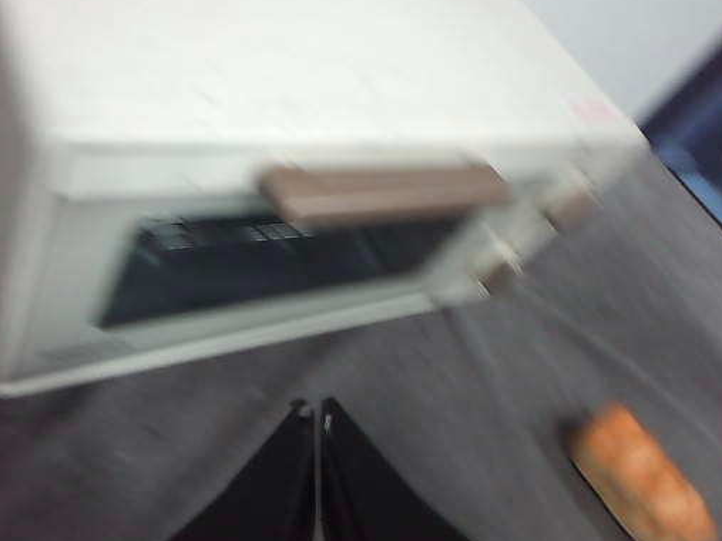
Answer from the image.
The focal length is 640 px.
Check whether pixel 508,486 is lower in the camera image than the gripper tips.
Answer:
yes
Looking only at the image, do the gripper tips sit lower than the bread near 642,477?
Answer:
no
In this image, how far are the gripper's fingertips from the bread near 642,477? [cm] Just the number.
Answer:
42.0
